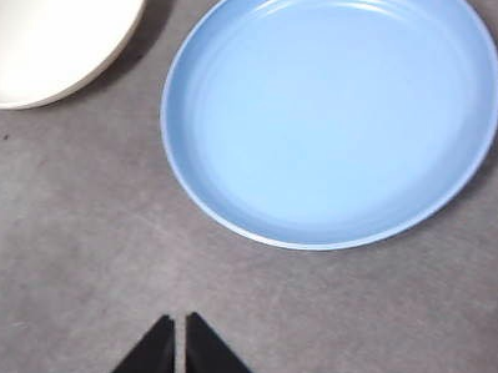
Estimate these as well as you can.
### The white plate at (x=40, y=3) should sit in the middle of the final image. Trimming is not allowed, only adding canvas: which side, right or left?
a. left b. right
a

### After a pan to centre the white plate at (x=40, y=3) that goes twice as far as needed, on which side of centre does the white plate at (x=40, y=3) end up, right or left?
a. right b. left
a

